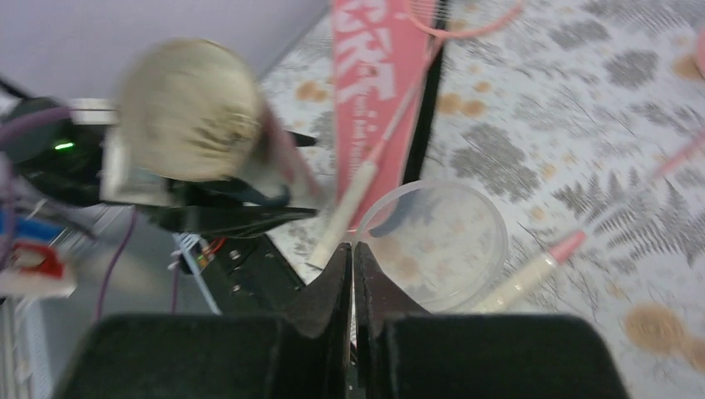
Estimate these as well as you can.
> Depth comparison between point (210,51) and point (436,110): which is farther? Reply in plain English.
Looking at point (210,51) and point (436,110), the one further back is point (436,110).
> Which has more distance from the camera: point (41,145) or point (672,281)? Reply in plain English.
Comparing how far point (672,281) and point (41,145) are from the camera, the farther is point (672,281).
> Depth to point (242,26), please. Reply in plain English.
In camera coordinates, point (242,26) has a depth of 75.6 centimetres.
